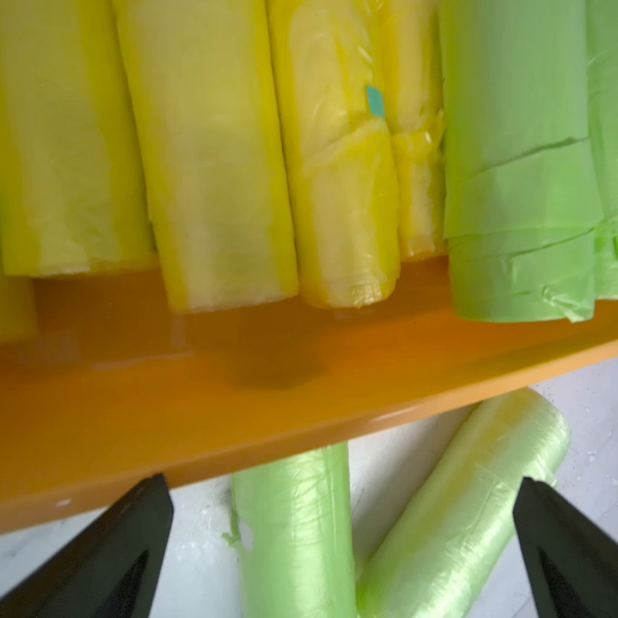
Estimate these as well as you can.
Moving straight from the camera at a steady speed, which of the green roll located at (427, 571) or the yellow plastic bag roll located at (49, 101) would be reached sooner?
the yellow plastic bag roll
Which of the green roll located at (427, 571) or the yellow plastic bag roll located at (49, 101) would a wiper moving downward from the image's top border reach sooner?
the yellow plastic bag roll
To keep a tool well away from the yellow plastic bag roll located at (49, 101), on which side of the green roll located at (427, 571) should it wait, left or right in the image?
right
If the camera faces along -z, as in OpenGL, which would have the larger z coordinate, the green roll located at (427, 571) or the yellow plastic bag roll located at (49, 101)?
the yellow plastic bag roll
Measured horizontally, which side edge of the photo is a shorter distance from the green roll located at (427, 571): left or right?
right
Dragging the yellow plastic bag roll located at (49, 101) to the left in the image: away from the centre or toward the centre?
away from the centre
